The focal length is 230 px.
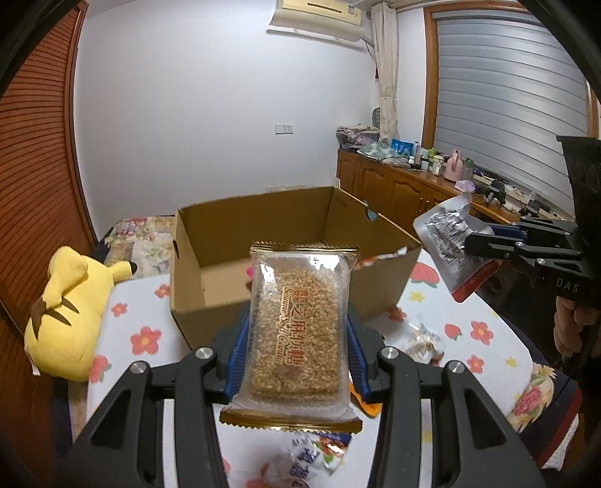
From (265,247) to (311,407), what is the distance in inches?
3.54

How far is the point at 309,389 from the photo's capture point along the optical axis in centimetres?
8.5

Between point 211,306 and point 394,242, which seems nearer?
point 211,306

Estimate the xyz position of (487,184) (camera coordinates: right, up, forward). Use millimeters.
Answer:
(1325, 451, 1160)

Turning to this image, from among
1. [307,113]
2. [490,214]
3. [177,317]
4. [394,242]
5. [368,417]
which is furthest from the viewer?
[307,113]

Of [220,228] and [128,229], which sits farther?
[128,229]

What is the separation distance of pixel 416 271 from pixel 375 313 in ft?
0.555

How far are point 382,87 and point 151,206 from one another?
237.8 cm

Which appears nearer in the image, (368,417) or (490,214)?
(368,417)

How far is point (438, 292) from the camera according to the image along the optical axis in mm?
371

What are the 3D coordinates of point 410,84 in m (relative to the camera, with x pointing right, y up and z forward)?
(1.015, 1.488, 1.494)

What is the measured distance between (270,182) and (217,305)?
2.074 metres

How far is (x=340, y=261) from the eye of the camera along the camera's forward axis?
12.5 centimetres

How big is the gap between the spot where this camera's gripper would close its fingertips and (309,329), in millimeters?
31

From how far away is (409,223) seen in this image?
60.74 inches

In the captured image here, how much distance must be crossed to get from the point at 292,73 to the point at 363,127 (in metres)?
0.829

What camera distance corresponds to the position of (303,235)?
478mm

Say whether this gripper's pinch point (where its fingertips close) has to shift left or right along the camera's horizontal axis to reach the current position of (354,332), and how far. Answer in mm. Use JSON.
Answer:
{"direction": "right", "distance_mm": 25}

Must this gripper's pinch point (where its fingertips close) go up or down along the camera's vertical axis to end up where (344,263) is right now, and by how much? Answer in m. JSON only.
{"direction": "up", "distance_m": 0.027}

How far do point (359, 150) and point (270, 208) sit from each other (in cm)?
171.8

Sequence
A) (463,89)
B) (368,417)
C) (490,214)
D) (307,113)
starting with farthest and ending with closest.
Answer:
(307,113) → (463,89) → (490,214) → (368,417)

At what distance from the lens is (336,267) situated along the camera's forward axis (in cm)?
12.3

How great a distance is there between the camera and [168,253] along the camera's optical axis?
0.947 meters

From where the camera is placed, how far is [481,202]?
3.322 ft

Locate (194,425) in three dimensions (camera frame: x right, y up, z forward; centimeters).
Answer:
(-2.8, -4.8, 4.4)

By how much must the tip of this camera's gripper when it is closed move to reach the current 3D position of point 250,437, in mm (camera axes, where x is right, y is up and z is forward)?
(-50, -163, 48)

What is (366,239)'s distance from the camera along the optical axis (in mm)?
384
